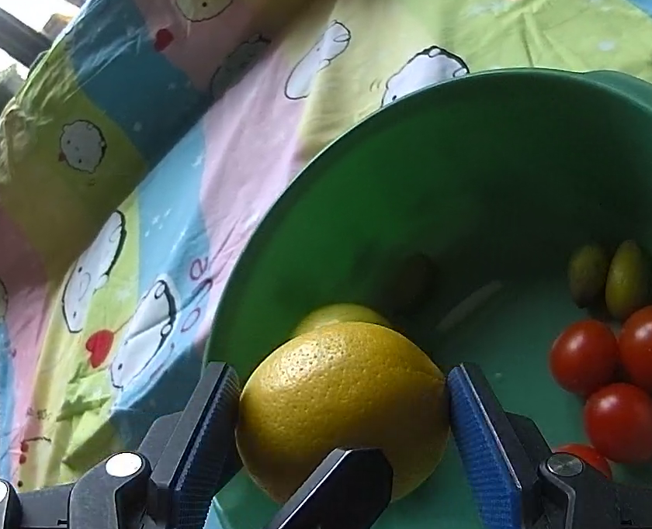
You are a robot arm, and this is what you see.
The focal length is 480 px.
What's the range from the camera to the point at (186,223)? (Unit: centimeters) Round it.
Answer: Approximately 40 centimeters.
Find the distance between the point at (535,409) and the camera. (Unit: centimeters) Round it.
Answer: Maybe 17 centimeters.
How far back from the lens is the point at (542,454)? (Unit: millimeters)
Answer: I'd estimate 80 millimeters.
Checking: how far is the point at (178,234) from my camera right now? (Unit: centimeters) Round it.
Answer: Looks like 41 centimeters.
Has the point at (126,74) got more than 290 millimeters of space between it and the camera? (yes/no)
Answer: yes
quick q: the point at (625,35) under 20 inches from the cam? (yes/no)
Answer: yes
